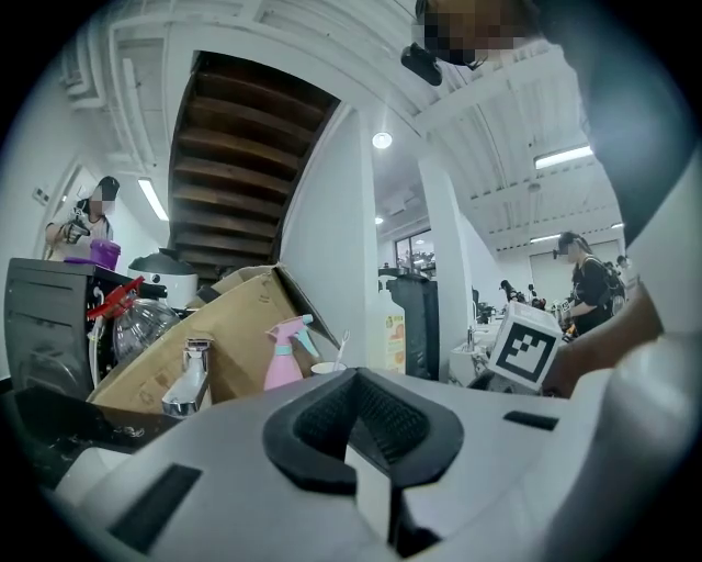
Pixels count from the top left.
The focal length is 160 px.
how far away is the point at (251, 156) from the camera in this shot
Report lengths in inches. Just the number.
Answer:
45.8
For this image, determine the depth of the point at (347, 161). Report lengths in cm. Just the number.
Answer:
104.9
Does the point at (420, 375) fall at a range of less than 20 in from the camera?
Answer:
no
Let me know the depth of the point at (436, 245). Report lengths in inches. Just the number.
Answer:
54.6
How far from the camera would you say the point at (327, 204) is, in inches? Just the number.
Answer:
47.9
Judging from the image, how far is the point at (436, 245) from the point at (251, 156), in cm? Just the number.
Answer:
188.5
